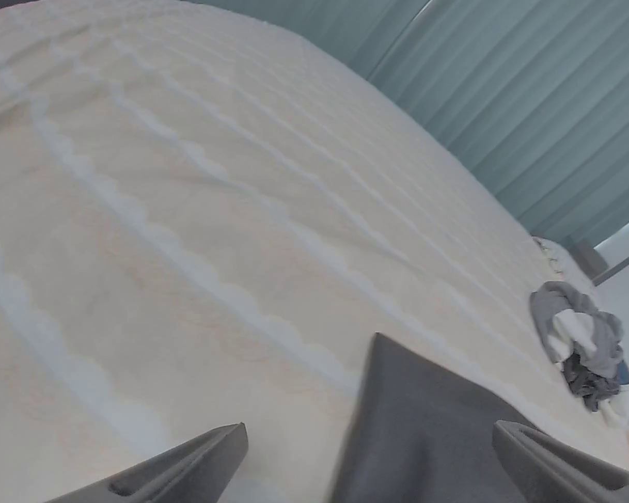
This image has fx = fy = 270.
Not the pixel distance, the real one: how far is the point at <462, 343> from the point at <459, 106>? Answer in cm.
149.6 cm
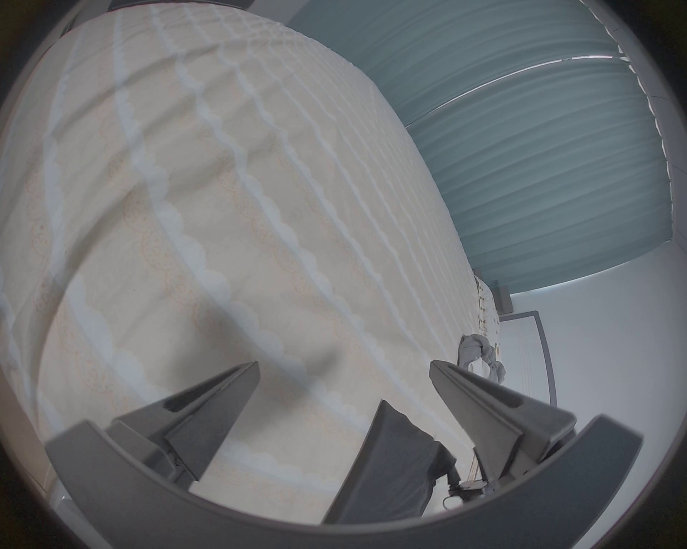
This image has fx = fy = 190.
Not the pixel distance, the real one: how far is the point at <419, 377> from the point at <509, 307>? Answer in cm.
164.7 cm
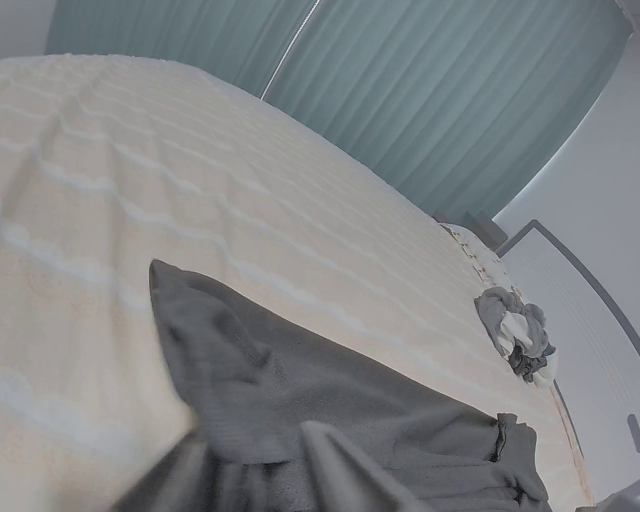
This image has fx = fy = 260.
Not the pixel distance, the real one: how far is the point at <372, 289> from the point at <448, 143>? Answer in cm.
162.8 cm
